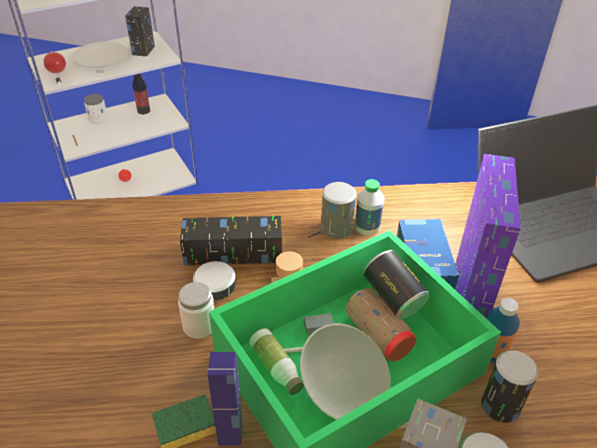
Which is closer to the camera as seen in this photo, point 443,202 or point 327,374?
point 327,374

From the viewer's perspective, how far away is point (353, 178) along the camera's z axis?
117.08 inches

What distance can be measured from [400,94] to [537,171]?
7.314 feet

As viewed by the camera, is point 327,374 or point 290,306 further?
point 290,306

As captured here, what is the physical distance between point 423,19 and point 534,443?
268.1 centimetres

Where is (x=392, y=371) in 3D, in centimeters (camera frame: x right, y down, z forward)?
(17.0, 26.9, 110.8)

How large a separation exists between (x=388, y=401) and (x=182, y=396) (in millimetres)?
367

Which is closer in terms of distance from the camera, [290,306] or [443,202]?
[290,306]

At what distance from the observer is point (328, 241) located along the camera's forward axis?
53.79 inches

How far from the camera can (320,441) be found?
88.8cm

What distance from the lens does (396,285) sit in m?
1.093

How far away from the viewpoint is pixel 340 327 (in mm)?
1091

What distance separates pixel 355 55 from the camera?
3.491 meters

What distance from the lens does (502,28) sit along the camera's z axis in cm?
294.4

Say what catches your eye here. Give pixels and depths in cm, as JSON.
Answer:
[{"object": "block", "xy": [316, 322], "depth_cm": 116.4}, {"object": "jar", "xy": [196, 309], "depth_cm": 110.3}]

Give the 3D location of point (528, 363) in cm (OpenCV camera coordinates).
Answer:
(37.1, 22.5, 98.2)

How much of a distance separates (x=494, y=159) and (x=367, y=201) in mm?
303

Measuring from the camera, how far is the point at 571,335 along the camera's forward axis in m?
1.178
